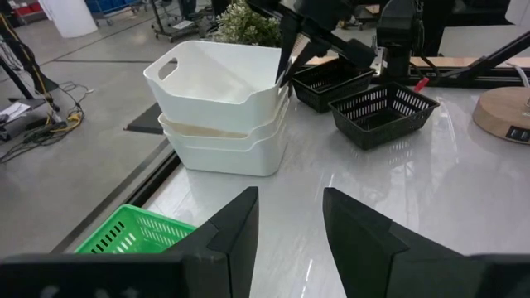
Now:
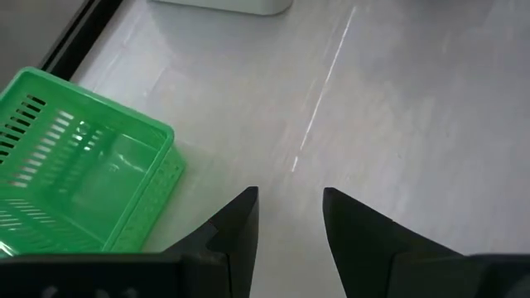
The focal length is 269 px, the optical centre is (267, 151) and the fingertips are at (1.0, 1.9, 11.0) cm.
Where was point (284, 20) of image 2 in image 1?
[275, 178]
